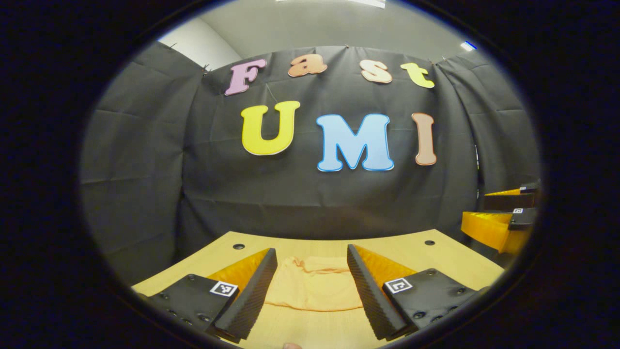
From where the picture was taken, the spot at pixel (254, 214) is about 0.80 m away.
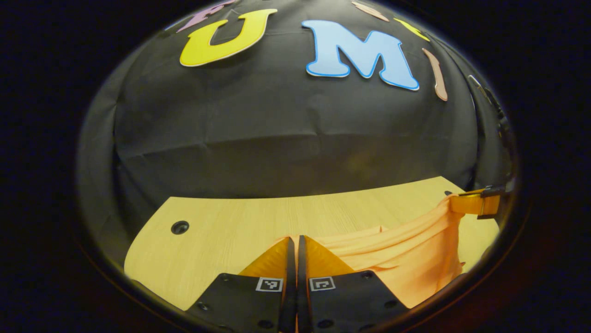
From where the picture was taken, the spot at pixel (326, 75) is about 0.30 m away.
